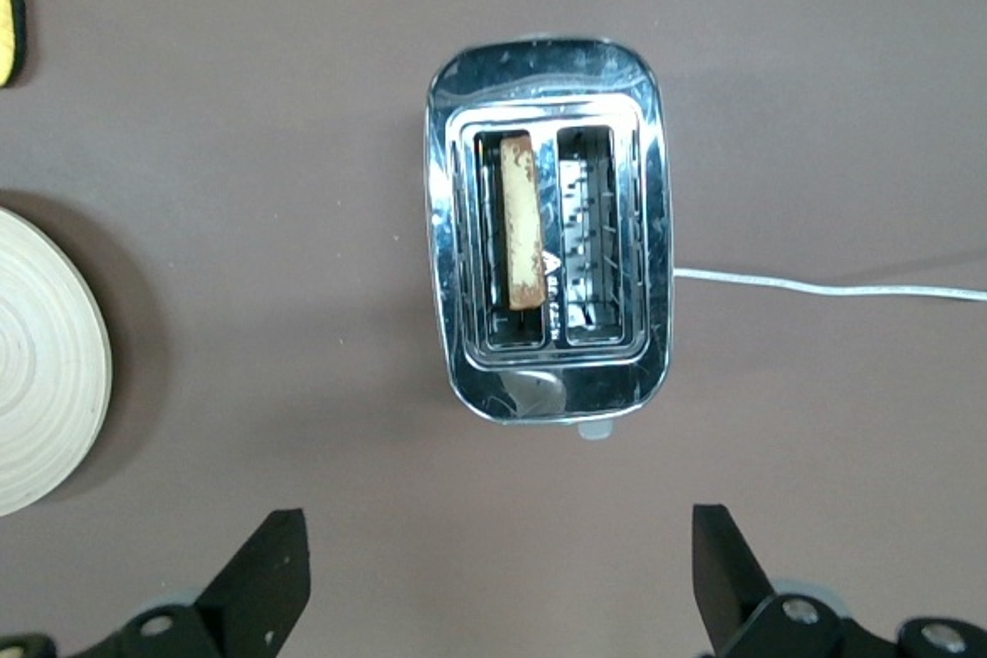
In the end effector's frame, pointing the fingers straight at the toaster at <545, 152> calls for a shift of 1 inch right and 4 inches up.
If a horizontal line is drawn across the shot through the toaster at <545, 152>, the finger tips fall below it.
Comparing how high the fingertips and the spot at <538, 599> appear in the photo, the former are higher.
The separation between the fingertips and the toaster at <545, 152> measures 11 inches.
